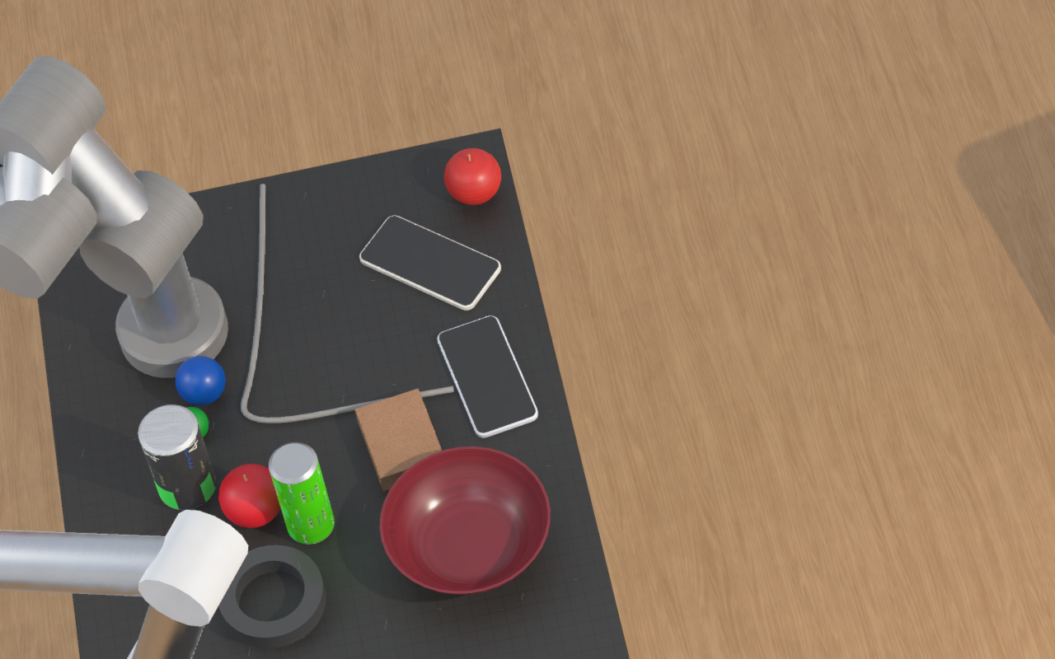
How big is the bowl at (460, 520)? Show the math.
True size ≈ 18.5 cm
Opposite edges: (380, 520), (550, 520)
Size in pixels = 550 - 380 = 170 px
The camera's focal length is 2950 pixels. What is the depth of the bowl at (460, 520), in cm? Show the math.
Distance = focal length × true size / size in pixels = 2950 × 18.5 / 170 = 321.0 cm
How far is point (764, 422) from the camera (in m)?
4.340
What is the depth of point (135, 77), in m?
4.837
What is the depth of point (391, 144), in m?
4.706
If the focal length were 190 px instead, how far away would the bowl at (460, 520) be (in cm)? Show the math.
Distance = focal length × true size / size in pixels = 190 × 18.5 / 170 = 20.7 cm
